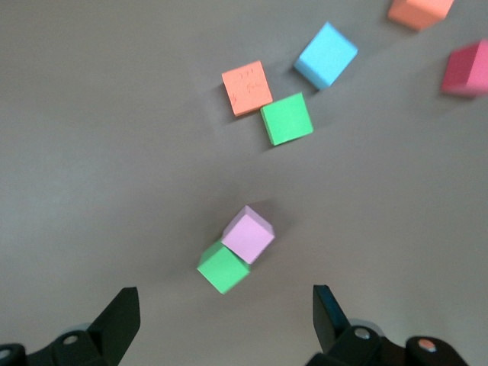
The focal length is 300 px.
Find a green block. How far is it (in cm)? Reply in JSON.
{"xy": [287, 118], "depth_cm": 43.0}
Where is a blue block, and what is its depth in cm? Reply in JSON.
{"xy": [329, 52], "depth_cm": 41.2}
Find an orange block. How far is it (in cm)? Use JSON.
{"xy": [246, 83], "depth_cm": 42.0}
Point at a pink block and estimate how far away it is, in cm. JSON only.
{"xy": [248, 234], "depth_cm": 46.4}
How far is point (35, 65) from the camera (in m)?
0.471
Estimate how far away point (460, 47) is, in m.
0.464
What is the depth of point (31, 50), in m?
0.467
